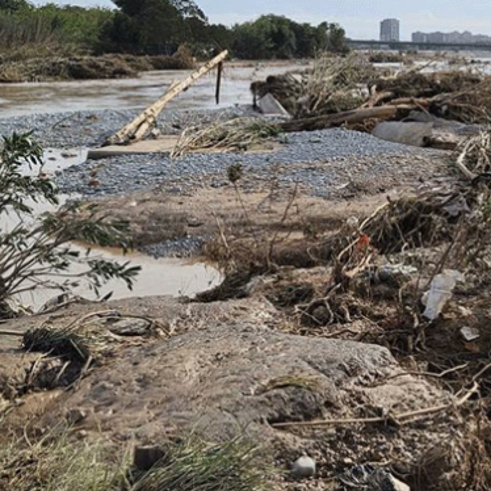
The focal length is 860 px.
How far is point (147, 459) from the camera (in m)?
2.834
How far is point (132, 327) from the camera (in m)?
4.391
